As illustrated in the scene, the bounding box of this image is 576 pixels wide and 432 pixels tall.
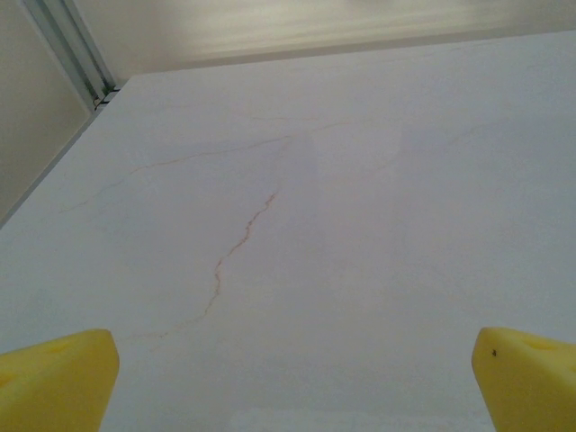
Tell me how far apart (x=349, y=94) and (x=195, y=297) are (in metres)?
0.230

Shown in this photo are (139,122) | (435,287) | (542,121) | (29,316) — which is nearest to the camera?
(435,287)

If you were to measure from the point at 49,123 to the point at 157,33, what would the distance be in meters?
0.163

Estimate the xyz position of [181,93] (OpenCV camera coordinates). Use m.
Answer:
(-0.115, -0.131, 0.379)

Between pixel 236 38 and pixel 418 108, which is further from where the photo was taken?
pixel 236 38

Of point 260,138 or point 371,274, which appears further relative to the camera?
point 260,138

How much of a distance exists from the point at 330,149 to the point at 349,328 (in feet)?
0.474

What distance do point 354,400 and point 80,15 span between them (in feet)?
1.614

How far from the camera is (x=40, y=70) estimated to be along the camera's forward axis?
0.391 meters

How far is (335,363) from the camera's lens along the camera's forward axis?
0.161 metres

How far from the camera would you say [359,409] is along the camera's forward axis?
14.6 cm

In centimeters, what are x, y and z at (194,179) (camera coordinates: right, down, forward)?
(-7.1, -2.7, 27.0)

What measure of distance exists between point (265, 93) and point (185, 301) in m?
0.232

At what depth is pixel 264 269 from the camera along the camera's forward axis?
0.665 ft

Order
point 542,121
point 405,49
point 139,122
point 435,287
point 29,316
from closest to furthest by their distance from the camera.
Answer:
point 435,287 < point 29,316 < point 542,121 < point 139,122 < point 405,49

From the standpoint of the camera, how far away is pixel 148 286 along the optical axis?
0.206m

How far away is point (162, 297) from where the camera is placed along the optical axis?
0.652 feet

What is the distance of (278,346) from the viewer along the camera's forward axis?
0.170 meters

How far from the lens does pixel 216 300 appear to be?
19.3 cm

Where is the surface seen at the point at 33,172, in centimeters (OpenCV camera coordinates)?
(-27.3, -4.6, 37.5)

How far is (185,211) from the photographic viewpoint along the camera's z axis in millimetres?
246

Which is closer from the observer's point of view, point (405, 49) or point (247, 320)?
point (247, 320)

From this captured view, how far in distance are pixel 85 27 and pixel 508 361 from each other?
0.518 meters
